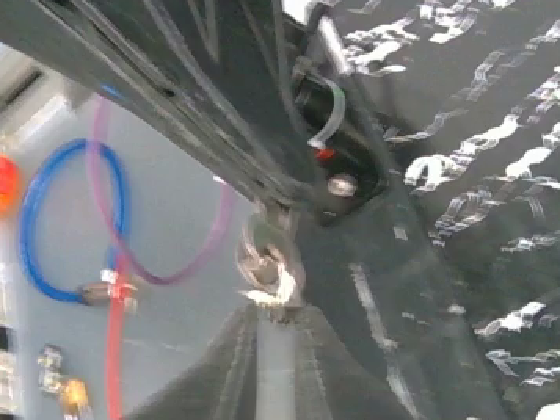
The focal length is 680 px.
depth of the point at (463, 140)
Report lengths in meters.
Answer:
The depth is 0.513 meters.
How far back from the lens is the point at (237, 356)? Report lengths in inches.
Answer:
Roughly 4.3 inches from the viewpoint.
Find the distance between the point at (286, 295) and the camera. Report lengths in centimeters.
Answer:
Looks like 14.5 centimeters.
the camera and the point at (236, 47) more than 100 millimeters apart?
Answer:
yes
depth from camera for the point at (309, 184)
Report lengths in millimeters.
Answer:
Close to 157 millimeters.
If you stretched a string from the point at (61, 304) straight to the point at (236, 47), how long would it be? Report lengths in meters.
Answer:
Around 0.645 meters, point to point.
